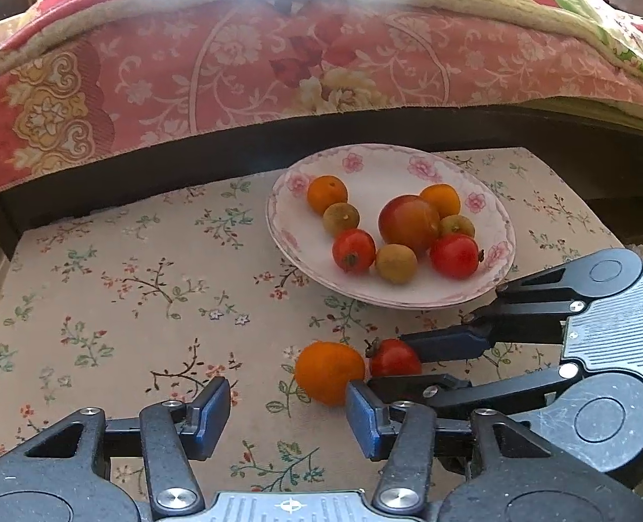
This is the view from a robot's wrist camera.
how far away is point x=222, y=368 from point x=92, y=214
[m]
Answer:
0.217
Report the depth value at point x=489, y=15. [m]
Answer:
0.325
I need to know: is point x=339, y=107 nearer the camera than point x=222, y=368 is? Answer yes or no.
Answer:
no
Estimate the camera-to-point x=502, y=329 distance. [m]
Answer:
0.177
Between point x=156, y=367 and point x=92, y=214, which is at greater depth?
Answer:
point x=92, y=214
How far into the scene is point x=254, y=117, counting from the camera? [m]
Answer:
0.318
